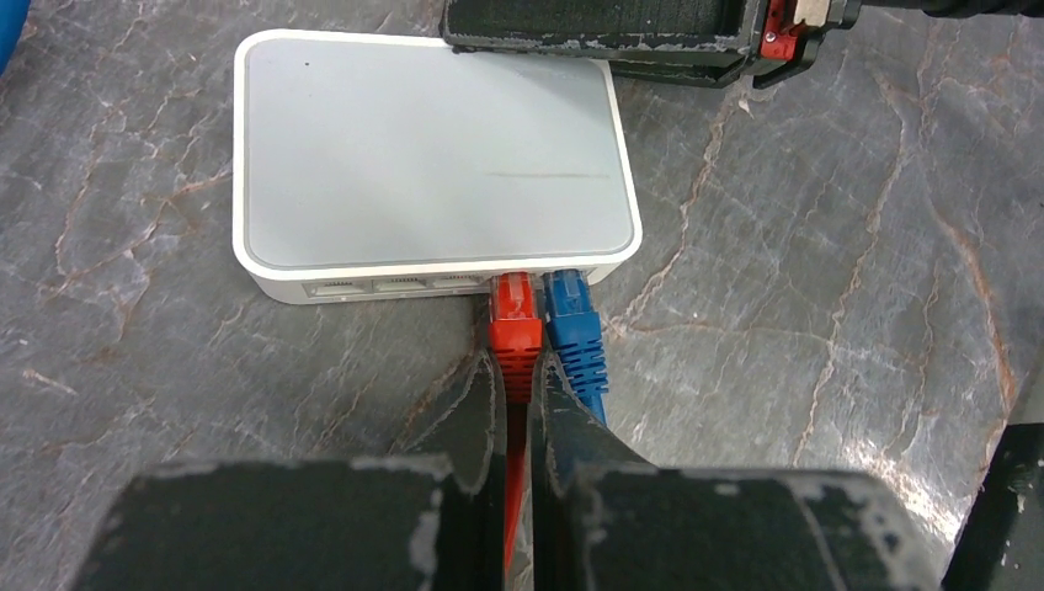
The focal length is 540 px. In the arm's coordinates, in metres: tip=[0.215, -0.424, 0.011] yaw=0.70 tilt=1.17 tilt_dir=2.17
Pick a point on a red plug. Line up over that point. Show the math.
Red plug: at (516, 325)
Spot straight below the gripper: (517, 367)
Error right in the image ≈ -0.006 m
Error up in the image ≈ 0.007 m
Image right, in the arm's axes = (cos(yaw), sin(yaw)) = (cos(0.70), sin(0.70)) = (0.765, 0.644)
Image up, in the arm's axes = (-sin(yaw), cos(yaw)) = (-0.644, 0.765)
Move = error right · image right + error up · image up = -0.006 · (0.765, 0.644) + 0.007 · (-0.644, 0.765) = (-0.009, 0.001) m
Target = tip + move = (0.215, -0.424) + (-0.009, 0.001) = (0.206, -0.423) m
Distance to move = √((-0.009)² + 0.001²) = 0.009 m
Lined up before the move (within 0.02 m)? 0.009 < 0.02, so yes
